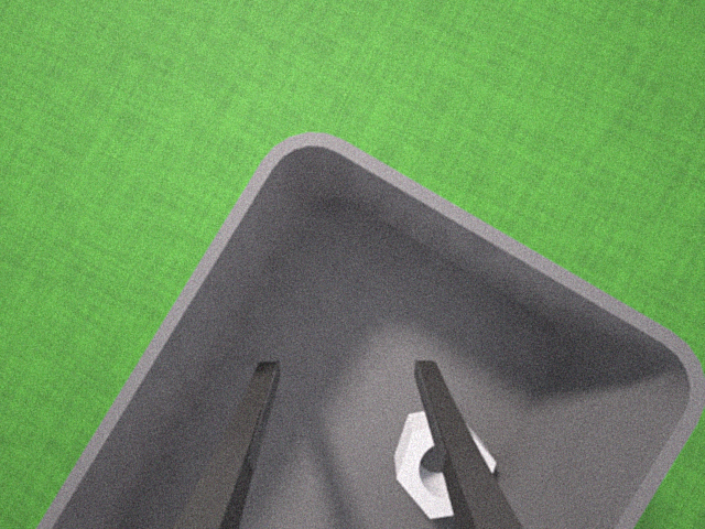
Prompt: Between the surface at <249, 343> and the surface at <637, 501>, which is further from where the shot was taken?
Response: Of the two, the surface at <637, 501> and the surface at <249, 343>, the farther is the surface at <249, 343>.

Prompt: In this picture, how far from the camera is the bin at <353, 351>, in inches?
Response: The bin at <353, 351> appears at a camera distance of 5.9 in.

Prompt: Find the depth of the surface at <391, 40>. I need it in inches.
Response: From the lens, the surface at <391, 40> is about 6.2 in away.

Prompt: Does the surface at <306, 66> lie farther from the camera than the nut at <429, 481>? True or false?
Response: True.

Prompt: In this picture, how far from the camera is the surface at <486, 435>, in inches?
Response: By my estimate, the surface at <486, 435> is 5.7 in from the camera.

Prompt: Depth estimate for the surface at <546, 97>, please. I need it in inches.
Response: The distance between the lens and the surface at <546, 97> is 6.0 in.

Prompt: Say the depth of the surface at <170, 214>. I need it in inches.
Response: From the lens, the surface at <170, 214> is about 6.3 in away.

